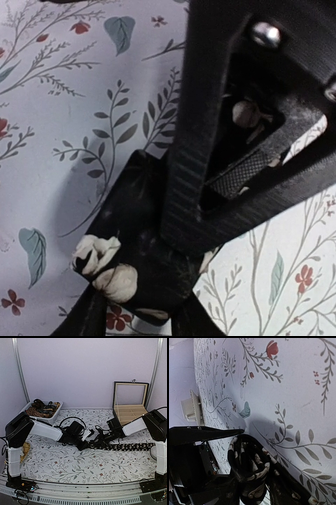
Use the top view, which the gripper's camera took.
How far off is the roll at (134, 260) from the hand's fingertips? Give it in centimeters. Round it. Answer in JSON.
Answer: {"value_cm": 3}
